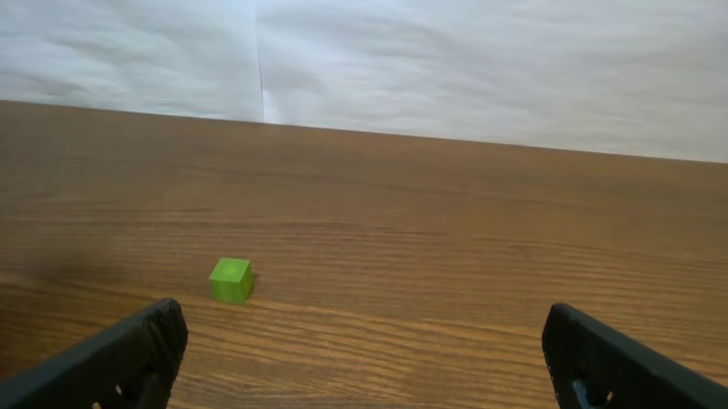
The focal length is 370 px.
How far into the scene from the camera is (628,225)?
44.1cm

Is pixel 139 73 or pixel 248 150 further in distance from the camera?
pixel 139 73

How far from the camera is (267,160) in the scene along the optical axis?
53.0cm

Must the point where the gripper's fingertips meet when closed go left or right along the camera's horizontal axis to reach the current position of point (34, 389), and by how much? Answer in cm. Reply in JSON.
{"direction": "left", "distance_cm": 5.3}

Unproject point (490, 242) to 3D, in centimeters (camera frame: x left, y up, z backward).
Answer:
(-13.8, -3.7, -40.1)

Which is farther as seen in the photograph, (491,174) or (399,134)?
(399,134)

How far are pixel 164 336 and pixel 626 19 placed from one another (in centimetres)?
65.1

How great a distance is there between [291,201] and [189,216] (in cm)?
11.4

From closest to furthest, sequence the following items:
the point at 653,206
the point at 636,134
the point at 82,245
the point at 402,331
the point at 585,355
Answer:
the point at 585,355, the point at 402,331, the point at 82,245, the point at 653,206, the point at 636,134

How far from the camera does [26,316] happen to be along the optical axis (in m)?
0.292

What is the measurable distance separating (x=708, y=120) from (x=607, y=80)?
17.5 centimetres

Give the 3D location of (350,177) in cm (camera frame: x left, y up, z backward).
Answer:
(1.5, 4.1, -50.2)

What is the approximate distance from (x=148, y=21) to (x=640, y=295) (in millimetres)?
731

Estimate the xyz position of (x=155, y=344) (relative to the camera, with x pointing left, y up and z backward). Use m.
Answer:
(0.048, -0.032, -0.086)

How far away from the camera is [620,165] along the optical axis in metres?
0.577

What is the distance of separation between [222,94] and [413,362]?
0.536m

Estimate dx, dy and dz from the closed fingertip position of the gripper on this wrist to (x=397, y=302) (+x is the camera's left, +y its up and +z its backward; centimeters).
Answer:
(-3.0, -5.2, -22.6)

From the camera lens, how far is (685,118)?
570 millimetres

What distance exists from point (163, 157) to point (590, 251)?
0.554 m

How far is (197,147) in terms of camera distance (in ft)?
1.811

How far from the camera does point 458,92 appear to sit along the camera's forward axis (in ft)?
1.914

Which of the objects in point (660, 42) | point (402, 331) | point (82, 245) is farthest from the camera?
point (660, 42)

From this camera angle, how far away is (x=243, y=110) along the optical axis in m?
0.636

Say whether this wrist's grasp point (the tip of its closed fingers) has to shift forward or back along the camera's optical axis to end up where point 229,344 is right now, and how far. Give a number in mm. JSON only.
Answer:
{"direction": "forward", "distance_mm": 181}

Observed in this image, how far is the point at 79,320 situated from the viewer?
29.0cm

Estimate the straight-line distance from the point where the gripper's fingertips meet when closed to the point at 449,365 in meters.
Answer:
0.207

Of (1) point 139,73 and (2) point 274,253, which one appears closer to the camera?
(2) point 274,253
